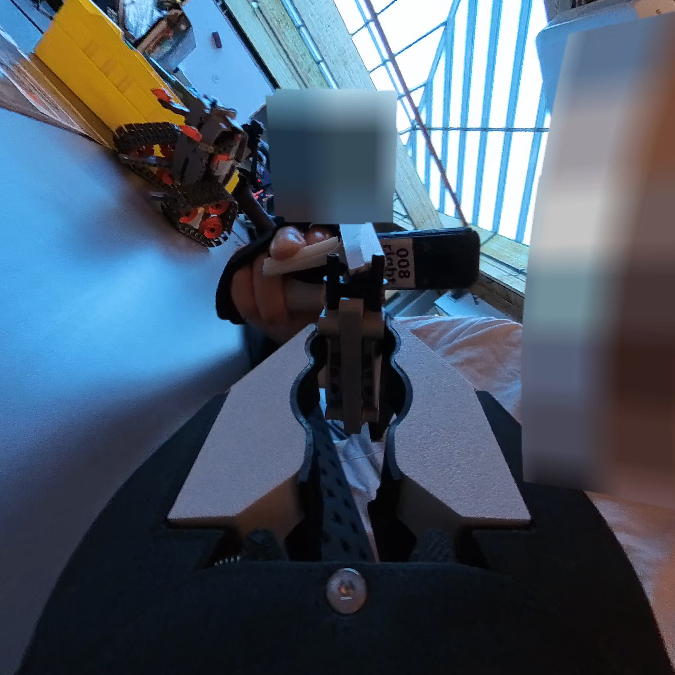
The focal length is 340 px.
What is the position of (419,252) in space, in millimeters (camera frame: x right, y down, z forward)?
(64, -63, 259)

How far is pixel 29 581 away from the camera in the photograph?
10.7cm

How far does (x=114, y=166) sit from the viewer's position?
0.460 meters

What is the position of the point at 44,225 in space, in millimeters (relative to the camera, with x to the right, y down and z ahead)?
(-196, -74, 247)

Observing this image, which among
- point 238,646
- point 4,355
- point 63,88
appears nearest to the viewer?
point 238,646

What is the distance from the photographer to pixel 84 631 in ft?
0.163

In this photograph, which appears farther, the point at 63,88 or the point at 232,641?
the point at 63,88

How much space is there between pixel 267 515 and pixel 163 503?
0.020 m

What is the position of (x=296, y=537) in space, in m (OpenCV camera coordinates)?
(-0.023, 0.119, 0.197)

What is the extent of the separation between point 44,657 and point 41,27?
1013mm

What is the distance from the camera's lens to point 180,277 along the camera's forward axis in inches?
14.93

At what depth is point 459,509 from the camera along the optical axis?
0.062 metres

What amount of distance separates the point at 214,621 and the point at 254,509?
0.77 inches

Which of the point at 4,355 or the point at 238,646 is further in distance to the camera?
the point at 4,355

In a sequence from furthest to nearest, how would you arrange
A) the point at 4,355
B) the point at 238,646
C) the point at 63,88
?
1. the point at 63,88
2. the point at 4,355
3. the point at 238,646

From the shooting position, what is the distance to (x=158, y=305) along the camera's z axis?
29.7 cm

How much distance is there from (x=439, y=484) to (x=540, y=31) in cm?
285.5

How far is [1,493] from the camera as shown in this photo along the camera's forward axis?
0.118 meters

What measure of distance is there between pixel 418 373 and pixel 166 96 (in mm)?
509

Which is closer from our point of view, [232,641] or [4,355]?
[232,641]

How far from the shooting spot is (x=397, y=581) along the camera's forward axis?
0.049 meters

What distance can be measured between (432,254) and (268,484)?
0.226 m

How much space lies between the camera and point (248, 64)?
3.426m
